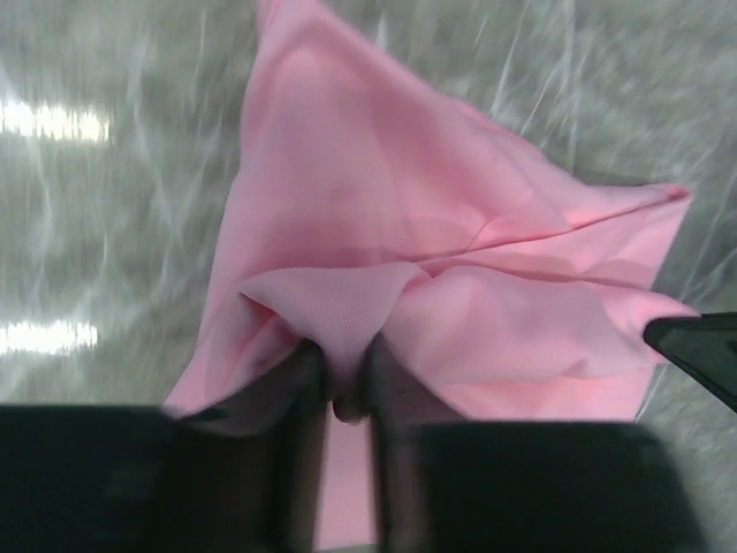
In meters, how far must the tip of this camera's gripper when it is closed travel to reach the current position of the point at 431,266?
0.059

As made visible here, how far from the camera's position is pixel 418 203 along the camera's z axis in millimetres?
187

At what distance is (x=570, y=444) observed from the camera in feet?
0.106

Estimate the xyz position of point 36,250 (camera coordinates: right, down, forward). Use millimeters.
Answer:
(-112, -10, 151)

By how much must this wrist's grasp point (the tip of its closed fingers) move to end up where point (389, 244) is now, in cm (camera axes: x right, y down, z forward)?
(1.5, -3.2, 3.6)

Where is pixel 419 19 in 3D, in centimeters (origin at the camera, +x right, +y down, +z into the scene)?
(2.1, -10.5, 18.1)

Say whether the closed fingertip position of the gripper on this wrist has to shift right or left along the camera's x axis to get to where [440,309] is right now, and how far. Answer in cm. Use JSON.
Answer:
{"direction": "right", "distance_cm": 3.6}

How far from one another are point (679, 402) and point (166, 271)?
0.369 metres

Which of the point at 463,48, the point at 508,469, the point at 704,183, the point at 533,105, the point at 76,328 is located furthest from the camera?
the point at 704,183

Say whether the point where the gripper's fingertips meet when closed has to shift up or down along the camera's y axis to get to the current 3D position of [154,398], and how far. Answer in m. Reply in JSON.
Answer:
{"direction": "down", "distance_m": 0.030}

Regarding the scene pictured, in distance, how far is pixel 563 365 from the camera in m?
0.217

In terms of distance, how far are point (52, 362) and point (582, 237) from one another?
23.1 cm

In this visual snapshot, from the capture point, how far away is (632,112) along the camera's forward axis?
0.786 feet

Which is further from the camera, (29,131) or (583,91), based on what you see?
(583,91)

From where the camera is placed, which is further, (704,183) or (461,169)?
(704,183)

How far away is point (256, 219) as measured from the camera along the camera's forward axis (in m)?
0.162

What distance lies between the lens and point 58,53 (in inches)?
5.47

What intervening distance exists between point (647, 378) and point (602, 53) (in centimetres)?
17.7

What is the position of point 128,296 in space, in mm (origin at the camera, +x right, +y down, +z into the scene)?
(-88, 6, 166)

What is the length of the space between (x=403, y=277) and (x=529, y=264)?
0.076 m

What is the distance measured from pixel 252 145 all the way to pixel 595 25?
17.7 cm

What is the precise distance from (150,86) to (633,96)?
234 millimetres

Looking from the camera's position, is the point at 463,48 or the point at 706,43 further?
the point at 706,43

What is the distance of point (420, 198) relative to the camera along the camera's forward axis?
0.186m

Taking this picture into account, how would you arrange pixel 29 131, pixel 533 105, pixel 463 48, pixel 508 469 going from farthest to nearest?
pixel 533 105 > pixel 463 48 > pixel 29 131 > pixel 508 469

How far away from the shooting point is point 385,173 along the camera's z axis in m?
0.178

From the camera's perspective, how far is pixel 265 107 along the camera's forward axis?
0.526 ft
